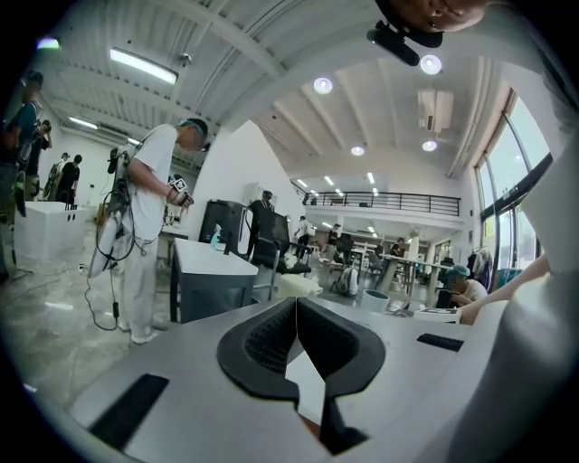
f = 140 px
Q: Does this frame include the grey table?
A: yes
